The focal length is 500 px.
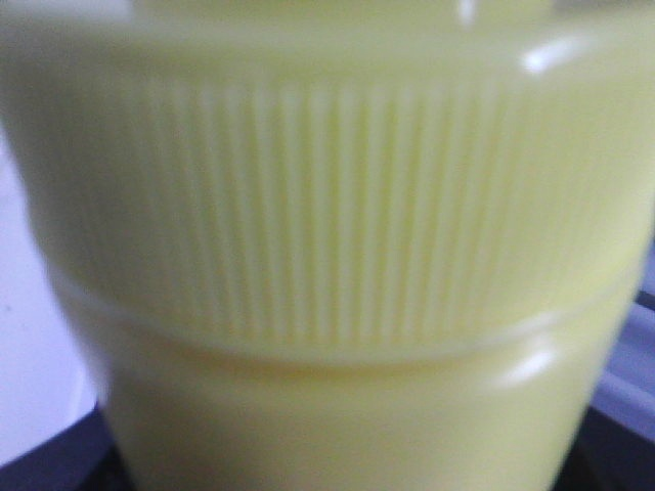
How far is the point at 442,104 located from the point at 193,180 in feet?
0.16

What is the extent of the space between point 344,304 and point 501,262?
72 mm

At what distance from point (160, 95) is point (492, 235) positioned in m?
0.07

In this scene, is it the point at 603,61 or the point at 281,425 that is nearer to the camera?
the point at 281,425

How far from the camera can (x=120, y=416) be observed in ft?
0.23

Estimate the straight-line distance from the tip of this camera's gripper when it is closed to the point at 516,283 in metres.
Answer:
0.05

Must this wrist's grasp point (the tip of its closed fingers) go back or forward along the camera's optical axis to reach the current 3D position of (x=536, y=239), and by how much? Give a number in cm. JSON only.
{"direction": "forward", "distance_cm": 2.0}

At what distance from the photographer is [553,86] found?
0.367ft

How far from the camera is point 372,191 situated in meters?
0.07

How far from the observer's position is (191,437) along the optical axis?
7.4 centimetres

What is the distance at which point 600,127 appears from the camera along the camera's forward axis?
4.81 inches

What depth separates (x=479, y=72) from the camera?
9.7cm

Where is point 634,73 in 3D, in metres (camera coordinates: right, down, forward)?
(0.067, -0.035, 0.110)

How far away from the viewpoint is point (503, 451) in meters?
0.07

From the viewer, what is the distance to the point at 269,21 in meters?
0.08

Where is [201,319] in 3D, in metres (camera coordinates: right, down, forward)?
(-0.017, 0.012, 0.070)

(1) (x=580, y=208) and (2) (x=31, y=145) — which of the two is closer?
(2) (x=31, y=145)

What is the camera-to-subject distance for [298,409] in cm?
6.2

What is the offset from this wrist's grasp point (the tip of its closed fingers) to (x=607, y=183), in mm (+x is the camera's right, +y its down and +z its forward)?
(70, -45, 15)

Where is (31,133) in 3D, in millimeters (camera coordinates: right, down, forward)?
(-52, -18, 90)

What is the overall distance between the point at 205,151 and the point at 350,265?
0.03 meters

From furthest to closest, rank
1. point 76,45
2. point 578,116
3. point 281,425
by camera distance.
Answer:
point 578,116
point 76,45
point 281,425

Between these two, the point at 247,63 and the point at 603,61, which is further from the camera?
the point at 603,61

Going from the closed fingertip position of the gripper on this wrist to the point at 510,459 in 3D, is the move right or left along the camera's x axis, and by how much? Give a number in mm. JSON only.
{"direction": "right", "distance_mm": 22}

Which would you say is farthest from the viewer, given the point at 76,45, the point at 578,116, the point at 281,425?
the point at 578,116

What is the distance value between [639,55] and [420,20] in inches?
2.37
